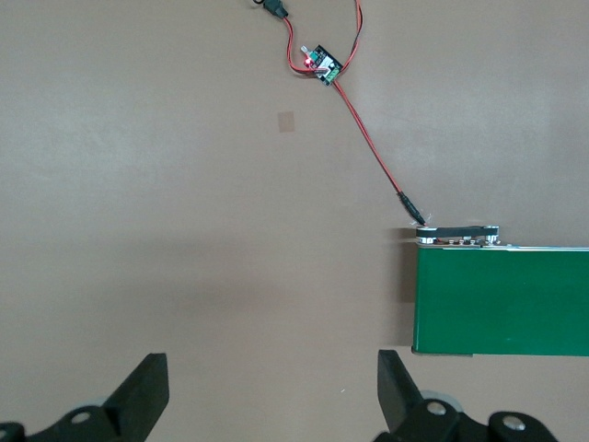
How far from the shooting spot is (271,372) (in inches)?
22.99

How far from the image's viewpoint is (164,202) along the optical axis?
558 millimetres

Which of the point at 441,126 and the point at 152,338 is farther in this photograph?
the point at 152,338

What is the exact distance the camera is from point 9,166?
561mm

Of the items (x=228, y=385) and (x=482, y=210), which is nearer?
(x=482, y=210)

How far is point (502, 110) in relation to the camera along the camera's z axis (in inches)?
20.41

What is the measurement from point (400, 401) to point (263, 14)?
551 millimetres

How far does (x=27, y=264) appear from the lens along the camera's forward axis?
22.84 inches

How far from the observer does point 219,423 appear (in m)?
0.599

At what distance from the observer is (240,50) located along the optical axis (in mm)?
526

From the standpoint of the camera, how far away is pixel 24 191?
56.6 cm

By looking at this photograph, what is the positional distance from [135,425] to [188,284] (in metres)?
0.469

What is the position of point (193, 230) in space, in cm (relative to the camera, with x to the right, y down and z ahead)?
(-16.3, 0.9, 56.2)

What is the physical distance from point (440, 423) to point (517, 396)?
608 mm

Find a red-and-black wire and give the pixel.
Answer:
[372, 147]

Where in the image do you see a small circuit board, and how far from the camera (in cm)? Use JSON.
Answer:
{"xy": [322, 64], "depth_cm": 51.3}

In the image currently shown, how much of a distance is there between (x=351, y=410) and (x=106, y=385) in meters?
0.415

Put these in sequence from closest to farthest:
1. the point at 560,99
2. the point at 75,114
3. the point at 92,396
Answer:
the point at 560,99
the point at 75,114
the point at 92,396

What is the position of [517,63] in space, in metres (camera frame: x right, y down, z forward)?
(0.318, -0.233, 0.510)
